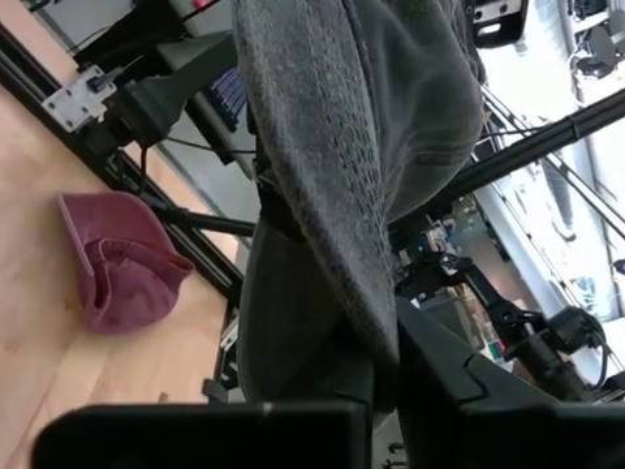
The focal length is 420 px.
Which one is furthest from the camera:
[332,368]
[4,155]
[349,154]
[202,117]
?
[202,117]

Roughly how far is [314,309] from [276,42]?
5.7 centimetres

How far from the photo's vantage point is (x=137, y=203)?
0.642 metres

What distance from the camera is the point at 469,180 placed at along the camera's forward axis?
0.695 metres

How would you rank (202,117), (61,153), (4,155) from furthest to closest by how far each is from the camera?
(202,117)
(61,153)
(4,155)

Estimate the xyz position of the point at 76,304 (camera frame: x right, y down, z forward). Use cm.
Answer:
(-29.3, 8.7, 53.8)

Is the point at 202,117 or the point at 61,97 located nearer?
the point at 61,97

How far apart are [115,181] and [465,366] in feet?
2.332

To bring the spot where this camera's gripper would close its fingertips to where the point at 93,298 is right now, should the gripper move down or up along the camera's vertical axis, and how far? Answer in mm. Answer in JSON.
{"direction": "down", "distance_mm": 58}

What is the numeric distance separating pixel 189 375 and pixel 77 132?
40.3 cm

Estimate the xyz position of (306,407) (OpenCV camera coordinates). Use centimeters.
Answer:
(0.0, 1.5, 3.6)

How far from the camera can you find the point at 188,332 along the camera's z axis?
69.6 centimetres

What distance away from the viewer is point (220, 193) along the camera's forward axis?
3.067m

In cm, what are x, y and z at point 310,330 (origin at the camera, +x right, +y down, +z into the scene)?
(0.0, 2.2, 9.8)

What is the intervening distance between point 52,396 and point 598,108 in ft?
2.735

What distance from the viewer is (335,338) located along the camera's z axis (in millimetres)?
80

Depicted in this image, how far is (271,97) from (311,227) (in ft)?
0.084

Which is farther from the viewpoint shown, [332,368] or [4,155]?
[4,155]

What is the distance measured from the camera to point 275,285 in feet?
0.330

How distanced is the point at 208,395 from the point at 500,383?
2.219 feet

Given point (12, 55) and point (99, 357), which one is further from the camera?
point (12, 55)

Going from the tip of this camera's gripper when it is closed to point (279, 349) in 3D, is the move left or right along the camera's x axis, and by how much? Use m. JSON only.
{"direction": "left", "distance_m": 0.025}

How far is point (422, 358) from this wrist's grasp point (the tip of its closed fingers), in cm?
3.7

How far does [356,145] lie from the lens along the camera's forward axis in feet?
0.297

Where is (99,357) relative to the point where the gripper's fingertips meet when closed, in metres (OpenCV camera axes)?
(-0.279, 0.132, 0.424)

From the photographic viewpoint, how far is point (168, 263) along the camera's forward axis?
2.115 feet

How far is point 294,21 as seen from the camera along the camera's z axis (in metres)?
0.087
